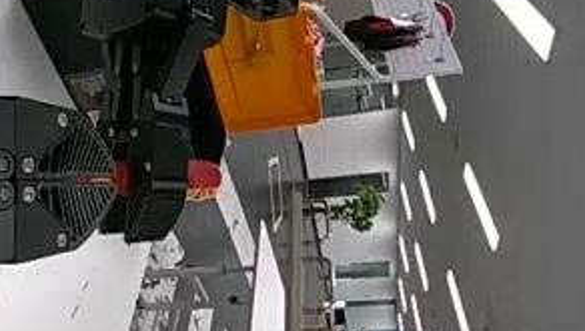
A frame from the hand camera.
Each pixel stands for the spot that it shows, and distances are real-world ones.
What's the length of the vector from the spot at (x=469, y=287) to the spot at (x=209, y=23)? 22.7ft
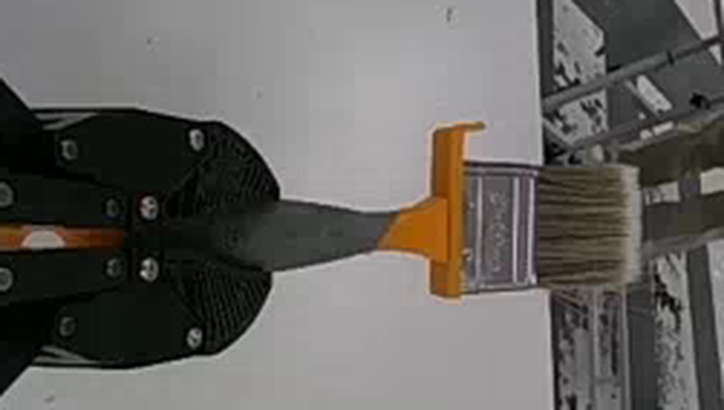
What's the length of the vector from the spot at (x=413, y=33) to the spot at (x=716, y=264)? 10.3ft
